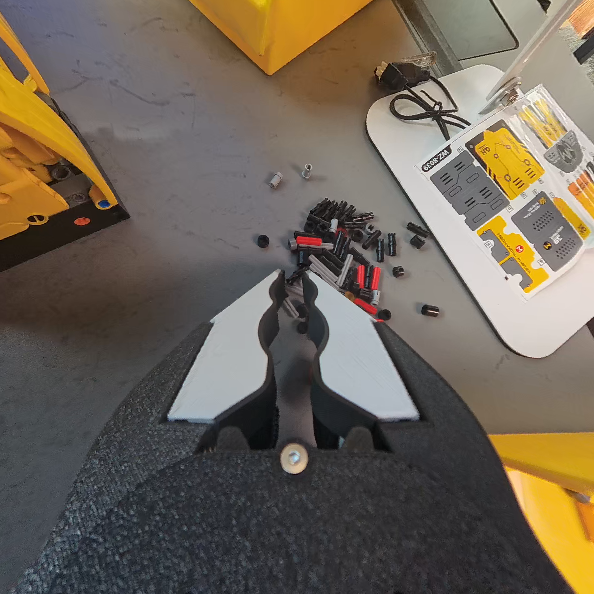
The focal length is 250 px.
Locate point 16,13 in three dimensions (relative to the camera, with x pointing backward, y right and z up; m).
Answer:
(-0.162, -0.182, 0.184)

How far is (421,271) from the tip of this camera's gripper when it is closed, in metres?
0.091

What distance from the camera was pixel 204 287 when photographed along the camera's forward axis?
0.488 feet

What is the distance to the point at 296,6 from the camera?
15.1 cm

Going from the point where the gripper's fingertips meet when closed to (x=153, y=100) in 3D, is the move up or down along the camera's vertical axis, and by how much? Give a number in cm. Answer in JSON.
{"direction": "up", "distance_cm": 11.8}

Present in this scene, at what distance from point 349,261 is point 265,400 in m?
0.115

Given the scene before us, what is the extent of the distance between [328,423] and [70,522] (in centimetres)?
5.9

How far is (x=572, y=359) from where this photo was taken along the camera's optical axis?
0.600 ft

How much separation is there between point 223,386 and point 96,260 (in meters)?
0.125

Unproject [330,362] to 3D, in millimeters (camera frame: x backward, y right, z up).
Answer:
(-78, 10, -21)

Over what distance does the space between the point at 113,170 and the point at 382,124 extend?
0.626 ft

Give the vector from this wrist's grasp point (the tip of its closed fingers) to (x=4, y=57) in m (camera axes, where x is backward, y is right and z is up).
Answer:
(-0.002, -0.182, 0.135)

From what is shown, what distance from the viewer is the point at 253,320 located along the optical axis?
0.312 ft

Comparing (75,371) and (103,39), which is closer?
(75,371)

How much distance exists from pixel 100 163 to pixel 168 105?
61mm

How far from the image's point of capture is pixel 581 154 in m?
0.228

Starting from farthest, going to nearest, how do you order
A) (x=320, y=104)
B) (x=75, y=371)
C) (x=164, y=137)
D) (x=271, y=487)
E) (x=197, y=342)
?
(x=320, y=104) → (x=164, y=137) → (x=75, y=371) → (x=197, y=342) → (x=271, y=487)

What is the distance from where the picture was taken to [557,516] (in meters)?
0.152

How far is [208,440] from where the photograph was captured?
0.197ft

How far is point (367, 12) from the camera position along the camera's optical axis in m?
0.219

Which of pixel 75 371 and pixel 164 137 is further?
pixel 164 137

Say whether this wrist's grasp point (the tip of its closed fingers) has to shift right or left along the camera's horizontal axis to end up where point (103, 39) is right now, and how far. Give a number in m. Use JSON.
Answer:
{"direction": "left", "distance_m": 0.132}

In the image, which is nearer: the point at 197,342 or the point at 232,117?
the point at 197,342

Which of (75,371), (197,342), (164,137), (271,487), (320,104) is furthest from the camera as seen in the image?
(320,104)

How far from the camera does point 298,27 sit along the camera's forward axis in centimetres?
16.9

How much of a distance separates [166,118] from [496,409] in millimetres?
292

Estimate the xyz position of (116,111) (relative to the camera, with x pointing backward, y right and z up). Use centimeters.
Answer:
(-16.1, -11.7, 12.0)
